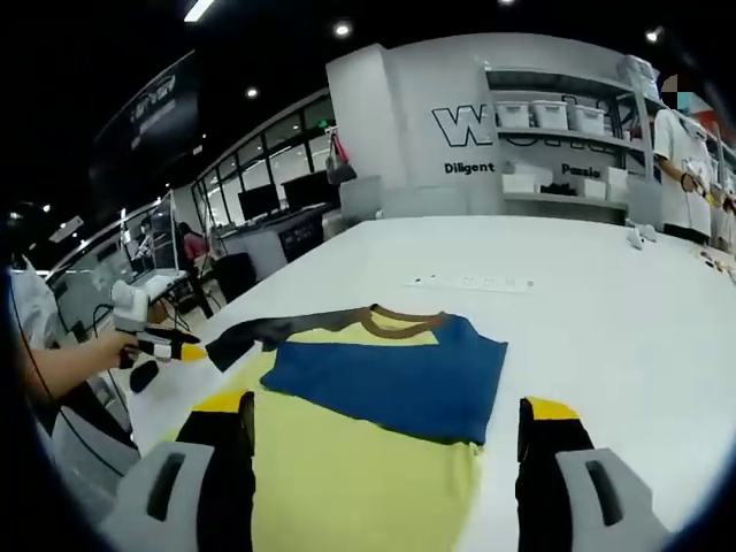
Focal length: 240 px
[request] The surface at column 406, row 200 is how far from the camera?
[reply] ~1.13 meters
[request] Need depth of the surface at column 223, row 165 from the camera.
[reply] ~4.05 meters
[request] Please estimate how far the surface at column 329, row 231 lies from the surface at column 207, row 315.
[reply] ~1.68 meters
[request] Estimate the true distance between the surface at column 361, row 347 and the surface at column 406, row 200.
[reply] ~0.96 meters
[request] Where along the depth axis is the surface at column 284, row 107, counting from the camera?
[reply] ~2.90 meters
